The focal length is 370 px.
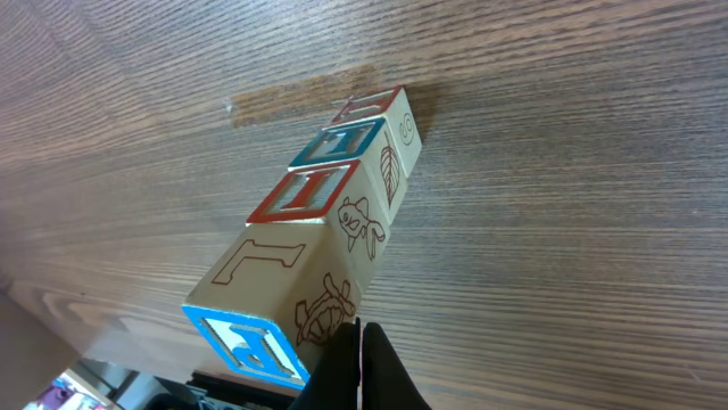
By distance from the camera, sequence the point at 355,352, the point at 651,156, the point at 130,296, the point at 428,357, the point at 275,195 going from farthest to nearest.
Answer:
the point at 130,296 → the point at 428,357 → the point at 651,156 → the point at 275,195 → the point at 355,352

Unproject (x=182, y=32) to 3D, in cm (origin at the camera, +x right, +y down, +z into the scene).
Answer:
(-8.9, -8.5, 18.2)

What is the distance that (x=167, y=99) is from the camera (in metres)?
0.214

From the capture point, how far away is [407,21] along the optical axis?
14.3 centimetres

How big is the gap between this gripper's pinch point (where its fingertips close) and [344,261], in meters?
0.021

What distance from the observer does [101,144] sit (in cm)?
26.3

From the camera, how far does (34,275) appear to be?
50.5 centimetres

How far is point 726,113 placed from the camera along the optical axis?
0.126 meters

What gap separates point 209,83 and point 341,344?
0.557ft

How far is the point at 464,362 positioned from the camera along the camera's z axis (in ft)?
0.895

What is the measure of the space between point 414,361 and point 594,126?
22.4cm

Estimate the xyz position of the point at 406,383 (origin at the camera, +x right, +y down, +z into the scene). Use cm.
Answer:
(0.8, 3.0, 6.3)

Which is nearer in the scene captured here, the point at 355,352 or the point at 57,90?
the point at 355,352

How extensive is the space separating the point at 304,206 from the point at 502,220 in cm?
11.9

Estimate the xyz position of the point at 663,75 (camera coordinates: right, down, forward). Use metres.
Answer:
(0.104, -0.044, 0.126)

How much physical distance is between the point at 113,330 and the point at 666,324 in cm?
64.1

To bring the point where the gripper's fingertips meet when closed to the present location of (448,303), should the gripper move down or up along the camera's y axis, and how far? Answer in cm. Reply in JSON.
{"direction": "down", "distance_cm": 2.9}

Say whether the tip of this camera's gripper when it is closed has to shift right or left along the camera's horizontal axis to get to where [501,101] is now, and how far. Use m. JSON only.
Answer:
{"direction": "right", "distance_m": 0.058}

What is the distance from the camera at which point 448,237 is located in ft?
0.670

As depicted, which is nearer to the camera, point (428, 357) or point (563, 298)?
point (563, 298)

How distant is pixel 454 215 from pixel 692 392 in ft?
0.578

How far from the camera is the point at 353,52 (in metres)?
0.159

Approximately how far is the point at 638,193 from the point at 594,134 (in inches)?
1.32

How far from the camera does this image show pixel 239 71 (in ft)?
0.605

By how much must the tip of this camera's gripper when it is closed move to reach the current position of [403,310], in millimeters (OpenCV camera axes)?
(30, 40, 165)

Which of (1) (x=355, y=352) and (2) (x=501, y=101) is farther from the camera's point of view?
(2) (x=501, y=101)

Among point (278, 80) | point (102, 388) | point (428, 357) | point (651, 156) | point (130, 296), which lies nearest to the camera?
point (651, 156)
